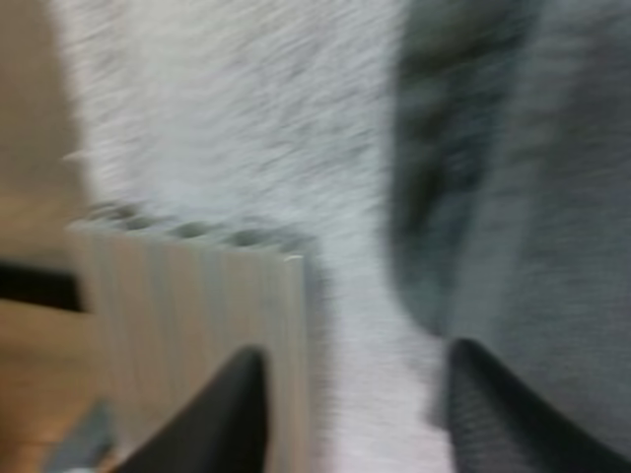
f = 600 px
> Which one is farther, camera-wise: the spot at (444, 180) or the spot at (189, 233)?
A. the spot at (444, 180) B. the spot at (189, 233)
B.
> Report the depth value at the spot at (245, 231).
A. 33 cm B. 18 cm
B.
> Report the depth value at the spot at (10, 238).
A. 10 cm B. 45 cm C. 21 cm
C.
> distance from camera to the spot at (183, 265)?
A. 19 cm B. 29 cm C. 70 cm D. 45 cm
A.
